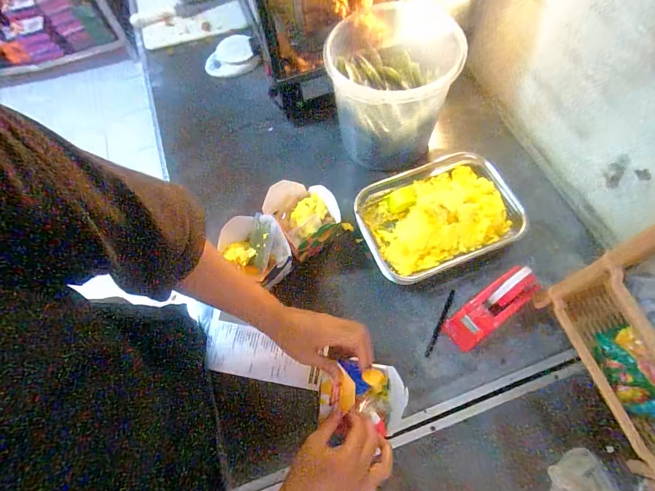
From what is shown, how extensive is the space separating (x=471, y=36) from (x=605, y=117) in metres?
0.368

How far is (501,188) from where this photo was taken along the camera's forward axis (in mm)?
671

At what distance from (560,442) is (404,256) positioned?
37.8cm

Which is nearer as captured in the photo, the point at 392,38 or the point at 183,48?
the point at 392,38

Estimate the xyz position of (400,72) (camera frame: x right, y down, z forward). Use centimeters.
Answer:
(15.1, -35.5, 72.0)

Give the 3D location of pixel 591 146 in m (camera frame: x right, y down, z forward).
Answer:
(0.488, -0.182, 0.643)

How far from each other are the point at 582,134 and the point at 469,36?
1.181 feet

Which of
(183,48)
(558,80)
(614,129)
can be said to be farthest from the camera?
(183,48)

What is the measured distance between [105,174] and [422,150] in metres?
0.620

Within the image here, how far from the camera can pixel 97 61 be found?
204.6cm

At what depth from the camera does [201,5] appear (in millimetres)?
1103

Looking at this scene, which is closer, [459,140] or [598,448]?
[598,448]

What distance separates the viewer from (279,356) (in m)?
0.567

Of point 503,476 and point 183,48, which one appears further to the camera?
point 183,48

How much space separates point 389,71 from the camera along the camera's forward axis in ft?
2.370

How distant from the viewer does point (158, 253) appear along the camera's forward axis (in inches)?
16.39

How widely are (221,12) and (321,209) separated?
2.542ft

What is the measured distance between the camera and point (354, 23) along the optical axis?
27.95 inches

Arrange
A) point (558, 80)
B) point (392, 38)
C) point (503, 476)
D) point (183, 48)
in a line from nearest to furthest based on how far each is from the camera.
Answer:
point (503, 476) < point (558, 80) < point (392, 38) < point (183, 48)

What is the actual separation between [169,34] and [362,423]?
121.3 centimetres

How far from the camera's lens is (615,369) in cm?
56.4

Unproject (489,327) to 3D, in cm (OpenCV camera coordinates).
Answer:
(26.8, 13.7, 57.2)

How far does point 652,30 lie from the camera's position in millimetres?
503
